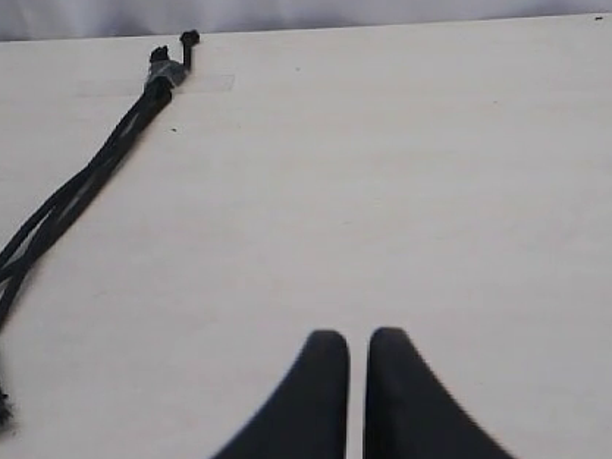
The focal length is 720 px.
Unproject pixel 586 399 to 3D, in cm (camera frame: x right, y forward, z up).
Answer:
(12.7, 32.5, -7.7)

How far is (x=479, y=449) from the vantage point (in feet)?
0.26

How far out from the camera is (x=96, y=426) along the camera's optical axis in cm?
34.6

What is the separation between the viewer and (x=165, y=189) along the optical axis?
50.2 cm

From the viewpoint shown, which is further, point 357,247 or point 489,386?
point 357,247

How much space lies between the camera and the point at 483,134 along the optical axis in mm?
516

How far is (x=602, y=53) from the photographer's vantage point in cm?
59.9

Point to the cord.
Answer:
(59,204)

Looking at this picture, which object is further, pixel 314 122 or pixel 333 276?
pixel 314 122

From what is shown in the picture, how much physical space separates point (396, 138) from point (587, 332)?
0.22 meters

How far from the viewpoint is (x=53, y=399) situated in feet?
1.19

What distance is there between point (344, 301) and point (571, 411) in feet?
0.42

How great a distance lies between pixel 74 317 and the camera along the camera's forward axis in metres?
0.41

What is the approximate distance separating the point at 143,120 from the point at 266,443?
51.4cm

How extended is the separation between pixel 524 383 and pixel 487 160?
0.636ft

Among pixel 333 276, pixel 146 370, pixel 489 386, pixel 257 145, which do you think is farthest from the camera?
pixel 257 145

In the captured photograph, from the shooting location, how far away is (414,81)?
0.59m

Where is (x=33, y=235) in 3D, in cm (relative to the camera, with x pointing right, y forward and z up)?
(-17.4, 47.2, -0.4)
